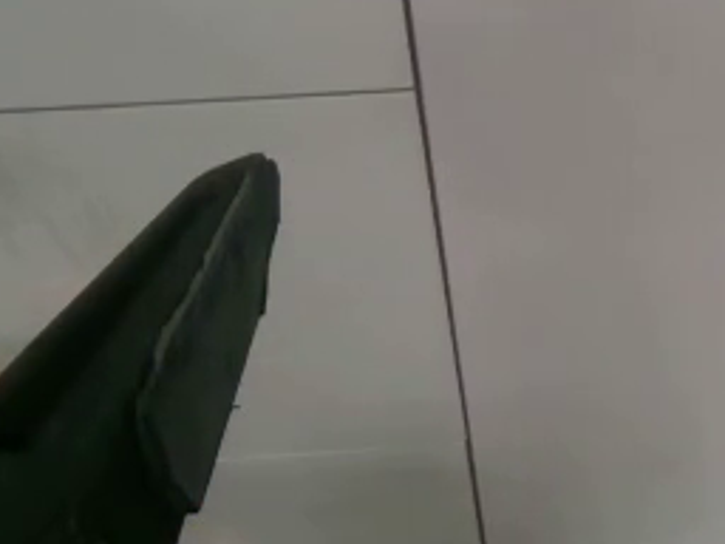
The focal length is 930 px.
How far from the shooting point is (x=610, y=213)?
35.7 cm

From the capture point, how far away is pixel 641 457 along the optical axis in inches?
20.10

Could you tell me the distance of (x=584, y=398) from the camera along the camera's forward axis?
0.464 metres

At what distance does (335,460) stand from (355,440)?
0.024 m

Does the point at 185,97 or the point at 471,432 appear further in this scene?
the point at 471,432

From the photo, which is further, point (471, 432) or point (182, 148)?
point (471, 432)

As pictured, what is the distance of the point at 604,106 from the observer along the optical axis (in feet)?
1.026

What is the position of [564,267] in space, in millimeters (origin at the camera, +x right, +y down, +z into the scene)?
(86, -1, 385)

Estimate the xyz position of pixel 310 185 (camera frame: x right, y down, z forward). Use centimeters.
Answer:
(-1.8, -3.3, 35.7)

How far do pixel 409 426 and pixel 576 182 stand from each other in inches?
7.74

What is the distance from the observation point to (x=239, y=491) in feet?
1.846

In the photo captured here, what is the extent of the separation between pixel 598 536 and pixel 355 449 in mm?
189

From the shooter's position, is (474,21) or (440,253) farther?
(440,253)

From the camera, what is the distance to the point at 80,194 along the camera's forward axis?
370 millimetres

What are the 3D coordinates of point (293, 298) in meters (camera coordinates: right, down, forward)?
(-0.028, 0.011, 0.415)

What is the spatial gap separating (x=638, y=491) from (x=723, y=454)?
0.061 meters

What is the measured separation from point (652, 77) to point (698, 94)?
19 millimetres

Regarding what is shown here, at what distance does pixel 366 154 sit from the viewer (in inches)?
13.42

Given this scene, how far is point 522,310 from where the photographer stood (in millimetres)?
410

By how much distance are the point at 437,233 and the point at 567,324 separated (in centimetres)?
8.6

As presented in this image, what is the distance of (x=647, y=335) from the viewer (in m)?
0.419
